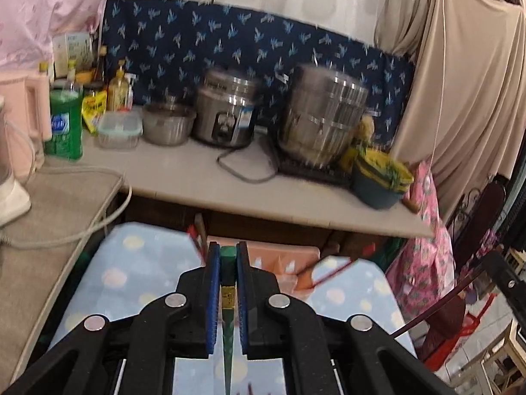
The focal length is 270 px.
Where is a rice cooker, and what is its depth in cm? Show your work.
Pixel: (229, 114)
Opposite edges: (218, 147), (232, 74)
Span in pixels = sqrt((232 - 218)**2 + (147 - 74)**2) = 74 px
True span ~ 25.6 cm
Distance = focal length * true span / span in pixels = 270 * 25.6 / 74 = 93.4 cm
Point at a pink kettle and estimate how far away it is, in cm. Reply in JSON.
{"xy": [25, 116], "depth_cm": 45.2}
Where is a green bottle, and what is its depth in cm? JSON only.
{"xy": [66, 124], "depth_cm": 59.2}
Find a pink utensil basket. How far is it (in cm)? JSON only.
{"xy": [283, 260], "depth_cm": 41.4}
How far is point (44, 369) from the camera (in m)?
0.039
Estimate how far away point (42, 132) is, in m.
0.490
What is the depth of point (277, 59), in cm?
102.1
